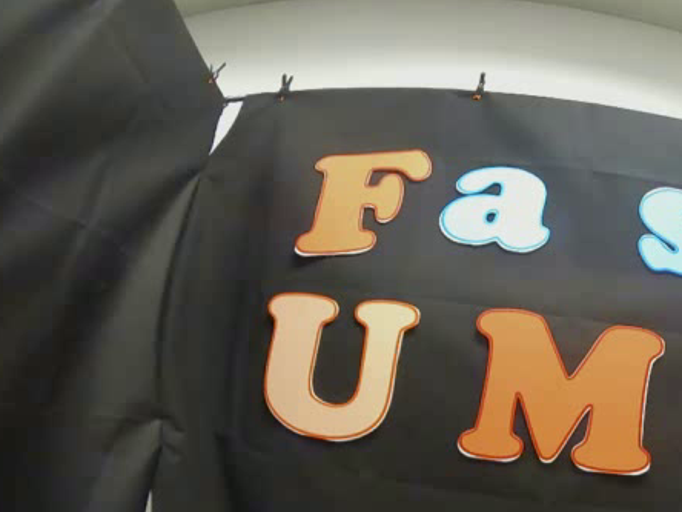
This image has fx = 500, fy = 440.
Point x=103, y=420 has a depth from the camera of 0.853 meters.
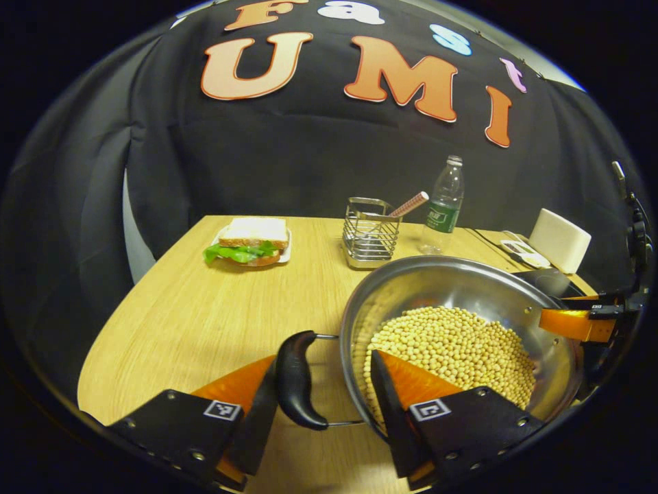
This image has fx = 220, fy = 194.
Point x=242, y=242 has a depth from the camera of 0.310 meters.
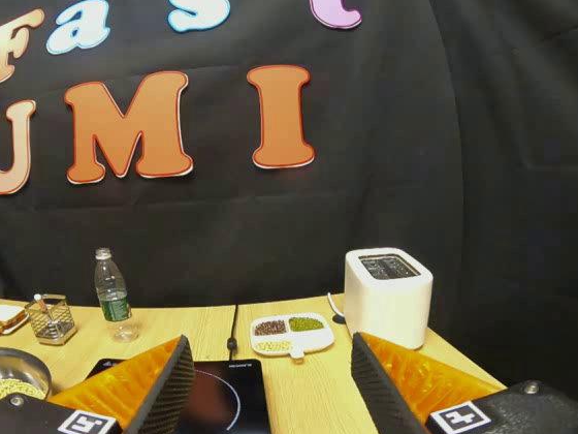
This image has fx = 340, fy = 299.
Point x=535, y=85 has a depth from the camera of 0.606 meters.
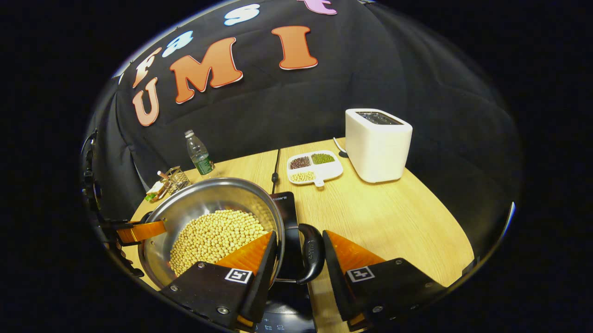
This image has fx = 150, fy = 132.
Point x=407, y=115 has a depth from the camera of 0.534 meters.
